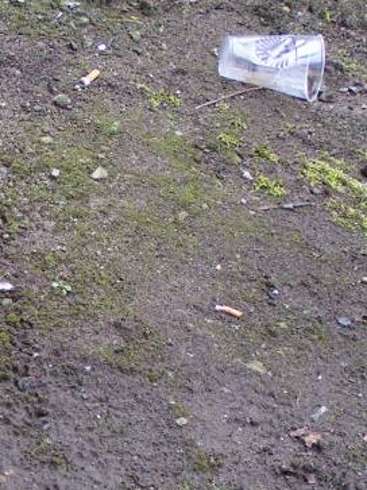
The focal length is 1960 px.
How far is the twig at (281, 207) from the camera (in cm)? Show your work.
Edge pixels: (256, 208), (313, 205)
Actual span ≈ 6.7 cm
Span in the image = √((313 − 256)² + (208 − 205)²) = 57 px
Distance from the camera = focal length × actual span / span in the image = 1960 × 6.7 / 57 = 230.4 cm
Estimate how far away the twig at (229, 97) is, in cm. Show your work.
Edge pixels: (195, 108), (253, 87)
Actual span ≈ 7.9 cm
Span in the image = √((253 − 195)² + (108 − 87)²) = 62 px
Distance from the camera = focal length × actual span / span in the image = 1960 × 7.9 / 62 = 249.7 cm
